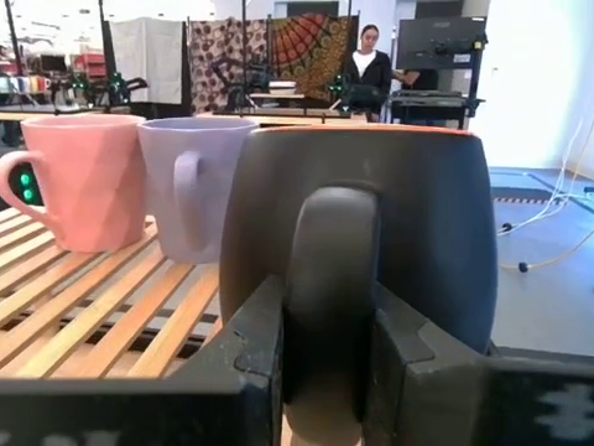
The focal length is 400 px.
Is the spot at <275, 278> less than 0.16 m out from the lens?
1: No
2: Yes
Answer:
2
So how far away from us is the spot at <500, 336> in this picture?
1: 0.63 m
2: 0.36 m
3: 1.89 m
4: 1.09 m
Answer:
3
Would you say the spot at <524, 345> is behind the spot at <103, 79>, depth-wise, from the camera's view?
1: No
2: Yes
Answer:
1
Judging from the image, how far is the spot at <522, 21> from the spot at <103, 79>?
1: 2.77 m
2: 4.31 m
Answer:
2
Depth of the spot at <313, 52> from the viewer?
1: 2.12 m
2: 3.99 m
Answer:
2
Length of the straight line joining the spot at <303, 65> and the spot at <275, 278>?
1: 4.23 m
2: 2.21 m
3: 1.16 m
Answer:
1
